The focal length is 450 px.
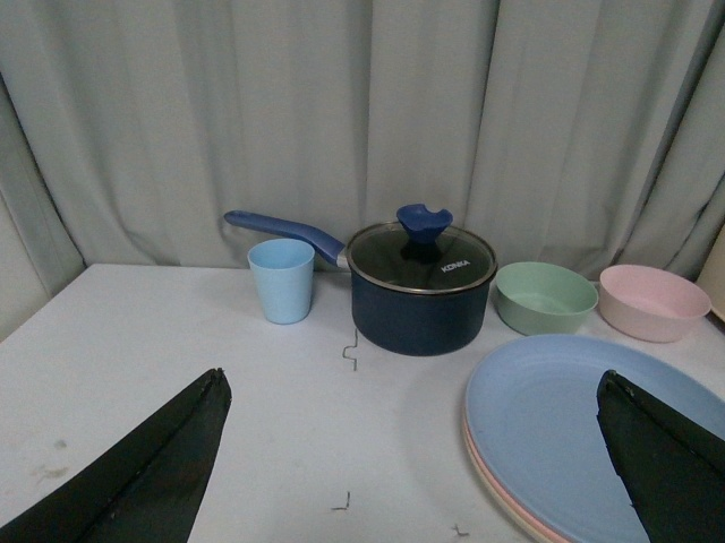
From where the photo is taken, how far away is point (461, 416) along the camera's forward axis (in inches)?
16.64

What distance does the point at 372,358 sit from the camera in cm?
49.6

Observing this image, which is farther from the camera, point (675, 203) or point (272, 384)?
point (675, 203)

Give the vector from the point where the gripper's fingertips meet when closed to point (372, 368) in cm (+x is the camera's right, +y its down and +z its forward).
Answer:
(0.1, 7.5, 38.2)

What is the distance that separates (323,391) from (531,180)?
34.7 cm

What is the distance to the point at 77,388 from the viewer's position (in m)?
0.454

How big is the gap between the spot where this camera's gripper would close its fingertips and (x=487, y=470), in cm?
28.5

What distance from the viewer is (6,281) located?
52.4 centimetres

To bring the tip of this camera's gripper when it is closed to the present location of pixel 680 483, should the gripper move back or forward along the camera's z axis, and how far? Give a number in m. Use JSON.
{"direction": "back", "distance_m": 0.025}

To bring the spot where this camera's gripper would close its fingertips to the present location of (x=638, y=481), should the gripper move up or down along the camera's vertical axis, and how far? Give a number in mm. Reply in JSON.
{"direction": "down", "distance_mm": 18}

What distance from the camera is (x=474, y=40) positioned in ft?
1.516

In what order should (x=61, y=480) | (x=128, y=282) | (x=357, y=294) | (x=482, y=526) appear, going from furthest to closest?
1. (x=128, y=282)
2. (x=357, y=294)
3. (x=61, y=480)
4. (x=482, y=526)

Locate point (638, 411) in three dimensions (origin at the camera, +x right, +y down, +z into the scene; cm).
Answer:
(5.3, 2.5, 8.6)

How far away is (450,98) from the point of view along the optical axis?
1.624 feet

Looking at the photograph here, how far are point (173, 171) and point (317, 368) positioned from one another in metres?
0.298

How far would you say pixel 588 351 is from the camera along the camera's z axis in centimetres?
46.0

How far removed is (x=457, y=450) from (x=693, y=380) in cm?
23.2

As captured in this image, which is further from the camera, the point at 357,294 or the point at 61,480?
the point at 357,294

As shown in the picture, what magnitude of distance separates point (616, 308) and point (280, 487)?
431 mm

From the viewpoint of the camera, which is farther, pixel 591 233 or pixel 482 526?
pixel 591 233

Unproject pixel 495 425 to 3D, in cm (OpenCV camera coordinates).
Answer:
(11.8, 13.1, 39.9)

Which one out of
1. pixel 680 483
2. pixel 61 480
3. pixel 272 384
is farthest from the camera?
pixel 272 384

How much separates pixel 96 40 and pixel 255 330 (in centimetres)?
35.8

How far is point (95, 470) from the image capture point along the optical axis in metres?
0.069

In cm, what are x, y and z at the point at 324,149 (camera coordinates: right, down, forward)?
(-4.5, -15.1, 53.2)

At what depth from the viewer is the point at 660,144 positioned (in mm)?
535

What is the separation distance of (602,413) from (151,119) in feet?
1.805
